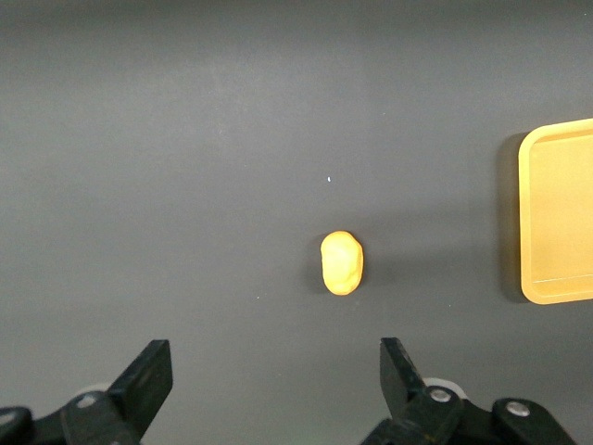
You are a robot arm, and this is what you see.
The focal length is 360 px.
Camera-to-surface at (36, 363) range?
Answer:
About 62.4 centimeters
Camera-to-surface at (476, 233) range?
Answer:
About 54.4 centimeters
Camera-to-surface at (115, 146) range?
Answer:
About 53.6 centimeters
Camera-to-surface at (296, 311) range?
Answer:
About 58.5 centimeters
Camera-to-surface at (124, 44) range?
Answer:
About 50.4 centimeters
